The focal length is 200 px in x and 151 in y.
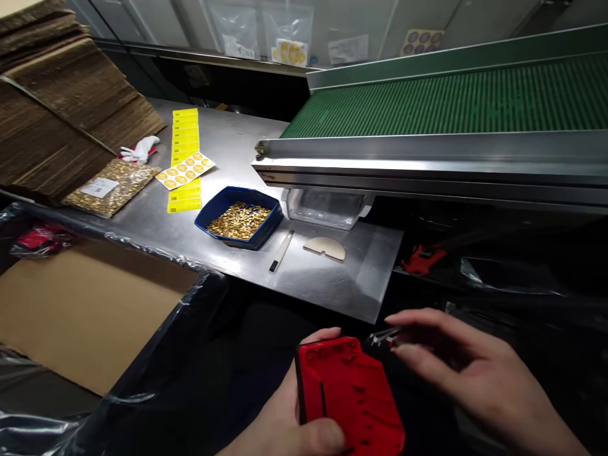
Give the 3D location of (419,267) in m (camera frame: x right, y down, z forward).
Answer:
(0.299, 0.138, 0.537)

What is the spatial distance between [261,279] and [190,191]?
0.390m

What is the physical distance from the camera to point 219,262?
1.588 ft

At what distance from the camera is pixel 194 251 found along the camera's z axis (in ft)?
1.624

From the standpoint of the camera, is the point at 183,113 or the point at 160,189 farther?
the point at 183,113

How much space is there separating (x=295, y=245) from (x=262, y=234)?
0.092 metres

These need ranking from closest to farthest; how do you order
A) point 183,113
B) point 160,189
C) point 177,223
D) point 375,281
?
point 375,281, point 177,223, point 160,189, point 183,113

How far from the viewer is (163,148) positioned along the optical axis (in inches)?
26.93

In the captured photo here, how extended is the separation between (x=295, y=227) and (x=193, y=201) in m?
0.301

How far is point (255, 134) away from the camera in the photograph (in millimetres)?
674

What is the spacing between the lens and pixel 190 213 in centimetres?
52.4

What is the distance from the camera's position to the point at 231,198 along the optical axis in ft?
1.703

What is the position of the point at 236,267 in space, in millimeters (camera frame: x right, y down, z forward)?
(-162, 125, 473)

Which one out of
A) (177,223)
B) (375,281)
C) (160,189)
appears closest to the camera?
(375,281)

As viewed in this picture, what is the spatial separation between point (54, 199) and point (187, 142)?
0.427m

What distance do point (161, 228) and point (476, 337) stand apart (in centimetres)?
62.5

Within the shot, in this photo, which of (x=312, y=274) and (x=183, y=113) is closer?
(x=312, y=274)

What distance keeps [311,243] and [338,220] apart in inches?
4.14

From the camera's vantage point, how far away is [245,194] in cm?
49.5

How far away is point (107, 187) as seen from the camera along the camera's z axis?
52.6 centimetres

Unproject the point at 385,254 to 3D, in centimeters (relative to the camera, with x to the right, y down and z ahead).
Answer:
(19.0, 8.3, 47.8)

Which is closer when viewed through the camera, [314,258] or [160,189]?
[314,258]

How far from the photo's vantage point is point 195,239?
19.94 inches
